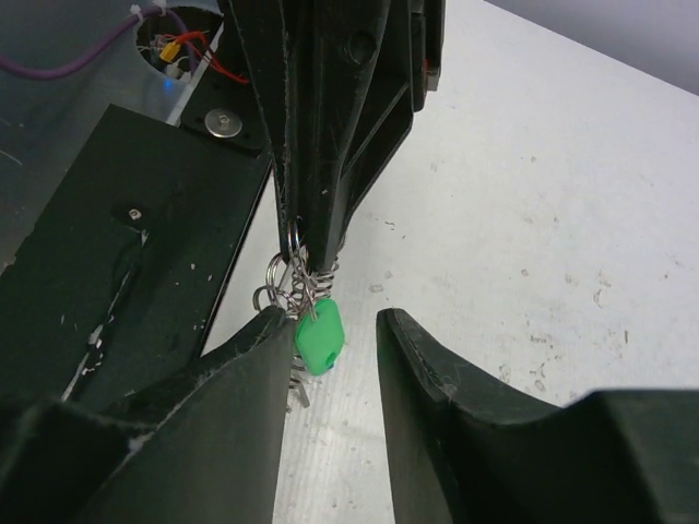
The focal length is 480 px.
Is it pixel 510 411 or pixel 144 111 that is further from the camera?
pixel 144 111

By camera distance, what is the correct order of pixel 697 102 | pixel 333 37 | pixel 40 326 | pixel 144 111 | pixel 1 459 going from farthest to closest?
1. pixel 697 102
2. pixel 144 111
3. pixel 40 326
4. pixel 333 37
5. pixel 1 459

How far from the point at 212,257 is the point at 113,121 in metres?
0.14

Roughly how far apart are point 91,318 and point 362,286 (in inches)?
7.55

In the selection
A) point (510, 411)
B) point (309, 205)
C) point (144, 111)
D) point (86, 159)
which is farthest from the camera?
point (144, 111)

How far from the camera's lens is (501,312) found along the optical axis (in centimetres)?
40.2

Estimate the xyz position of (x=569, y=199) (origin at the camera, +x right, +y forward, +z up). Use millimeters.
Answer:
(223, 482, 64)

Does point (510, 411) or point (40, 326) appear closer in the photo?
point (510, 411)

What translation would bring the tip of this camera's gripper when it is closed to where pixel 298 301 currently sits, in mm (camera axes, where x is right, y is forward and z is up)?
(-13, 23, 4)

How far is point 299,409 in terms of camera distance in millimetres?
321

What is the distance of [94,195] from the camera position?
0.34 m

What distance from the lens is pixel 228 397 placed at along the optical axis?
8.2cm

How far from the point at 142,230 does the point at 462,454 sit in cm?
32.6

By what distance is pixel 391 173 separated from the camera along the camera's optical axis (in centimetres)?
43.1

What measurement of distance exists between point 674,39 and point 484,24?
0.27 m

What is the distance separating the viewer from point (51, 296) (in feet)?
1.00

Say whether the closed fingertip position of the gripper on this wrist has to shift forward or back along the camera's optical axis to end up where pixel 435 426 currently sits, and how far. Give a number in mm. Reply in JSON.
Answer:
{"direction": "back", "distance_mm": 74}

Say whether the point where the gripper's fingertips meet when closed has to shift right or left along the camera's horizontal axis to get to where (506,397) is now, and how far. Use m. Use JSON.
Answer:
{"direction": "right", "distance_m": 0.031}

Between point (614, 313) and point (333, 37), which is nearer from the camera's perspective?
point (333, 37)

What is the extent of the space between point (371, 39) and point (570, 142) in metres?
0.45

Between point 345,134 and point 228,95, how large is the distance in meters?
0.29

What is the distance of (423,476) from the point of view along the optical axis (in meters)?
0.09

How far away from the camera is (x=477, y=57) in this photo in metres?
0.54

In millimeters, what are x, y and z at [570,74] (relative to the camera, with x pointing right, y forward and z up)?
(268, 574, 227)

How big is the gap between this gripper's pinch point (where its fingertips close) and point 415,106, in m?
0.10

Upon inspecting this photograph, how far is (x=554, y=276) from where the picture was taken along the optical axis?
434 millimetres

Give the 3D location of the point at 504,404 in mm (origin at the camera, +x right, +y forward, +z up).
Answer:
(24, 73, -22)
